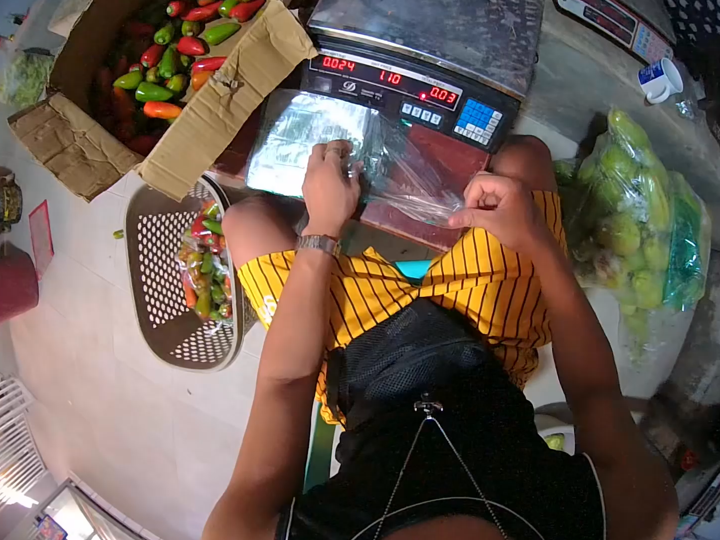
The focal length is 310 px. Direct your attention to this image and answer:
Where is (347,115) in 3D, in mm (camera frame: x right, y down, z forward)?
(-20, -256, 470)

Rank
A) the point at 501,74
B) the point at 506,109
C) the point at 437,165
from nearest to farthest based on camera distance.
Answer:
the point at 501,74, the point at 506,109, the point at 437,165

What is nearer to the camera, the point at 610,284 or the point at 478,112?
the point at 478,112

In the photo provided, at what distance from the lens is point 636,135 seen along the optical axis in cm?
39.4

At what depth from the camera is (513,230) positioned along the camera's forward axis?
32.6cm

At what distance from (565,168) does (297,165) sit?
683 millimetres

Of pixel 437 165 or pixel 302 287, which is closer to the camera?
pixel 302 287

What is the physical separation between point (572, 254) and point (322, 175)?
1.749ft

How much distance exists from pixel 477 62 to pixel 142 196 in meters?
0.736

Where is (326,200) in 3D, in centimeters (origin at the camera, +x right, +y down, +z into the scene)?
(-4.7, -10.0, 43.7)

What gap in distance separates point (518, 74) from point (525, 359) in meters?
0.420

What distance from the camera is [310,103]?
0.471 metres

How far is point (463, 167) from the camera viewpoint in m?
0.478

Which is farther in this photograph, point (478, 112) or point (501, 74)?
point (478, 112)

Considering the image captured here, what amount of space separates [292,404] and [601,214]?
0.666 metres

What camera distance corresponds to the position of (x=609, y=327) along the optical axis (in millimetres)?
898

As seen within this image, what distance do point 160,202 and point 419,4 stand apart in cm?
73.2

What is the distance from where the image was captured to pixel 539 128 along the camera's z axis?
808 millimetres

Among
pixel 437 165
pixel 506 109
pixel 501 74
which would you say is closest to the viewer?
pixel 501 74

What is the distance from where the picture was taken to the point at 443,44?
13.30 inches

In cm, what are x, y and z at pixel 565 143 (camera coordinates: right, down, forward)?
(70.0, -42.4, 81.5)

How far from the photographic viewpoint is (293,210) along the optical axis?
1.780 feet

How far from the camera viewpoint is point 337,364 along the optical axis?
1.438 ft
